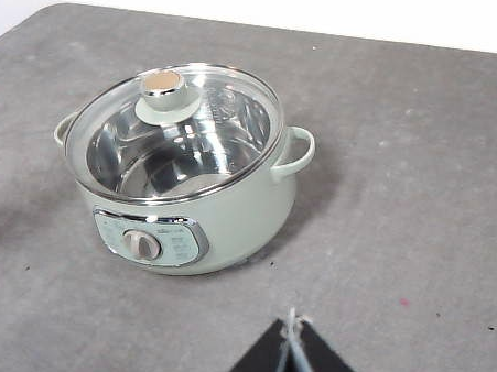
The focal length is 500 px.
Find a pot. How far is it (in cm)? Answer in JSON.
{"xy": [177, 155], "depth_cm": 62.7}
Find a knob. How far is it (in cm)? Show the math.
Pixel: (143, 245)
Edges: (126, 245), (160, 245)
Size in pixels = 160 − 126 = 34 px
True size ≈ 3.5 cm
Depth = focal length × true size / size in pixels = 500 × 3.5 / 34 = 51.5 cm
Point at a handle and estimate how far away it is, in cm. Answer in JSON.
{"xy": [280, 170], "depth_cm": 51.1}
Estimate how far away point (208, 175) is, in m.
0.647
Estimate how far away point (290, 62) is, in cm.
84.7
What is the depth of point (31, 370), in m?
0.515
